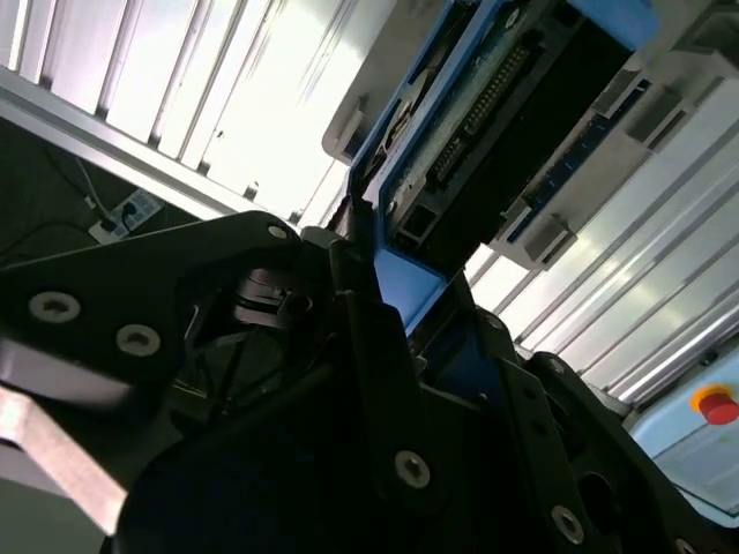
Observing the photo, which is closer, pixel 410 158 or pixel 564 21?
pixel 564 21

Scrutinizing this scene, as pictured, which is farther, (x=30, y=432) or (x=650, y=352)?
(x=650, y=352)

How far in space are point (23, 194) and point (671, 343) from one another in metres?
1.48

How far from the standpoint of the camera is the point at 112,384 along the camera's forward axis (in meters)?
0.06

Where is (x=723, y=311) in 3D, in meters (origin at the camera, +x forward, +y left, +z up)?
(0.411, -0.323, -0.033)

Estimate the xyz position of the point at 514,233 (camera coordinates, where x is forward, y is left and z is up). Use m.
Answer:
(0.341, -0.110, 0.031)

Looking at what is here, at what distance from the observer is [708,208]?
36.1 cm

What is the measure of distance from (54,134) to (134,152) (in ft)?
0.19

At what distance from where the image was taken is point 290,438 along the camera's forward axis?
69 millimetres

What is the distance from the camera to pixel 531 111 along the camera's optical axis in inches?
3.90

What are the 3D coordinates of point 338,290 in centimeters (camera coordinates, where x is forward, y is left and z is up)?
(9.9, 0.6, -0.3)

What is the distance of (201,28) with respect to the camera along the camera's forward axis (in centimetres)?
30.1

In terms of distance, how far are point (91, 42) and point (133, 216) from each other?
1.04 m

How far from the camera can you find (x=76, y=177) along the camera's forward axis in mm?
1194

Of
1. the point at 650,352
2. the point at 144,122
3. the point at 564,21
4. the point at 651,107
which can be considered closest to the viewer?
the point at 564,21

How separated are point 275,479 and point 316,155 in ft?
1.01

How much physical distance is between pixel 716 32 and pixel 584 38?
277 mm

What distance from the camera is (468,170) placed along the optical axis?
4.23 inches

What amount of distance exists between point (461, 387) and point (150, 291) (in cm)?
7.4

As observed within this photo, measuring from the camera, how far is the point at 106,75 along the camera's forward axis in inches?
12.49

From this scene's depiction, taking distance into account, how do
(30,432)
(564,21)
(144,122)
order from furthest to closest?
(144,122) > (564,21) > (30,432)

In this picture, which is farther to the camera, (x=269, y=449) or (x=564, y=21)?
(x=564, y=21)

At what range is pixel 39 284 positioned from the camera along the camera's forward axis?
0.07 metres
